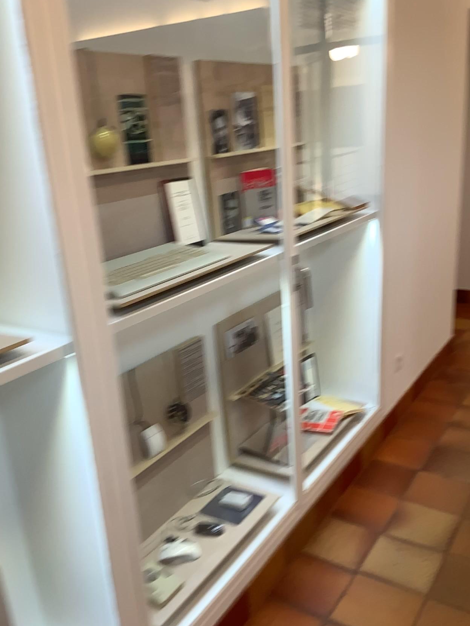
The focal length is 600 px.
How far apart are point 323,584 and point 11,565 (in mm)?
1064

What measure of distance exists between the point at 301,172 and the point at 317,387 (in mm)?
1093

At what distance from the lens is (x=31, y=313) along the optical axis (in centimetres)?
126

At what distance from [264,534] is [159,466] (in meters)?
0.45

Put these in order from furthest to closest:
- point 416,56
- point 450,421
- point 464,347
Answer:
1. point 464,347
2. point 450,421
3. point 416,56

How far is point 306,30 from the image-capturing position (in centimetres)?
258

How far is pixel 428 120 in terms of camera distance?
9.81 ft

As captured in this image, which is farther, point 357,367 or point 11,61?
point 357,367

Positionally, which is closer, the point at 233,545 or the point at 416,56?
the point at 233,545

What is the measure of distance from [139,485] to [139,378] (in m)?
0.36

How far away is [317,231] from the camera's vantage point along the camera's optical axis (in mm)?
2487

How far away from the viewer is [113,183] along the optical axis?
1728mm

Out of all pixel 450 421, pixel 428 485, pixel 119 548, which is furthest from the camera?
pixel 450 421

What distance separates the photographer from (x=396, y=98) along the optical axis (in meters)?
2.96

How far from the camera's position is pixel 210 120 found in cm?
223

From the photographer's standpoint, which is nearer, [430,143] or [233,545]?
[233,545]

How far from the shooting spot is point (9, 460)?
1.57 meters

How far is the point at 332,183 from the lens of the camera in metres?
2.77

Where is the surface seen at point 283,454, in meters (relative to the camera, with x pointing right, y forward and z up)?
(0.20, 2.47, -0.58)

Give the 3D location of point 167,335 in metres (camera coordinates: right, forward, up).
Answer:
(-0.19, 1.74, -0.07)

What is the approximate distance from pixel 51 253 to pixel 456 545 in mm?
1875

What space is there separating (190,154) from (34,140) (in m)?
0.96

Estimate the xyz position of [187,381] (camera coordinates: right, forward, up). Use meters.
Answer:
(-0.18, 2.29, -0.26)
